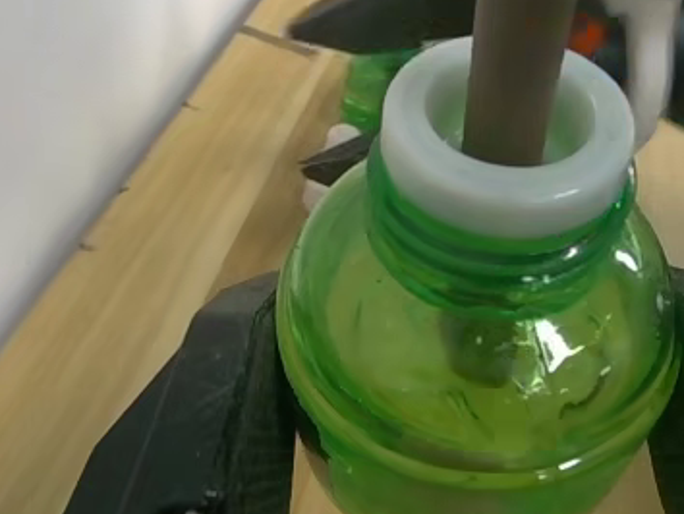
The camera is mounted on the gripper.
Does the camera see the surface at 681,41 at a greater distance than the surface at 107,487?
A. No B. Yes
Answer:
B
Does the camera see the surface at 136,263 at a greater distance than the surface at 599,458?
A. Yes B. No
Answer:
A
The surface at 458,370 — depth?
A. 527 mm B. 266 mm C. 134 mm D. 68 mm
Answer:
D
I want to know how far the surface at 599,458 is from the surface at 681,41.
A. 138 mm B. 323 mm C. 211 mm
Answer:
C
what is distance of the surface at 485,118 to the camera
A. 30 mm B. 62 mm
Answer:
B
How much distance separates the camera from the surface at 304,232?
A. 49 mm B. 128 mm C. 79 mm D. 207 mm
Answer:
C
